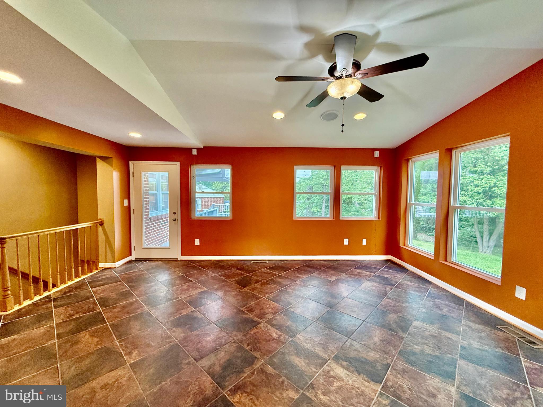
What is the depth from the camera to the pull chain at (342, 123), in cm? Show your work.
Opposite edges: (342, 97), (342, 132)
Real size parallel to the image plane ≈ 33.4 cm
Size in the image = 132 - 97 = 35 px
Focal length ≈ 220 px
Depth = focal length × real size / size in the image = 220 × 33.4 / 35 = 209.9 cm
